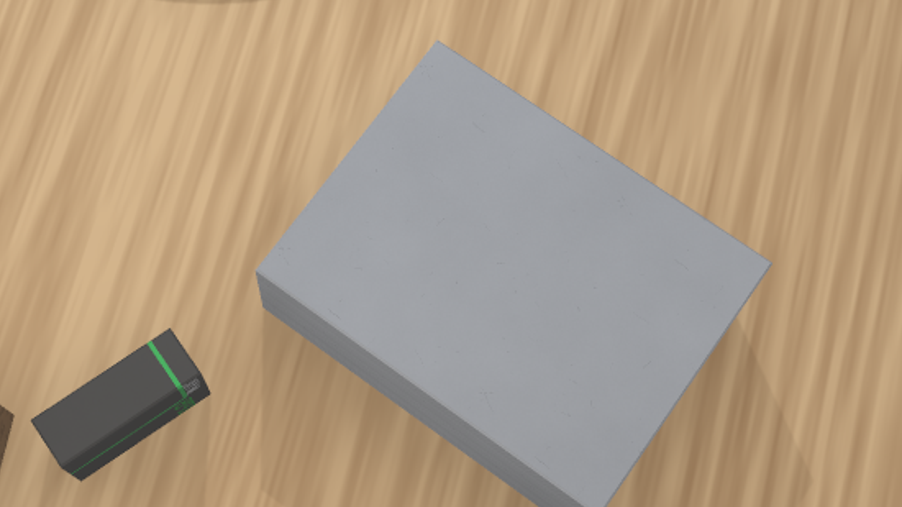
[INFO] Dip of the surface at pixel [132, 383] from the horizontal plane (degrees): 0°
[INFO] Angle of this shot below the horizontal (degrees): 72°
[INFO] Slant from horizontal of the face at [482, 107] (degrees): 0°
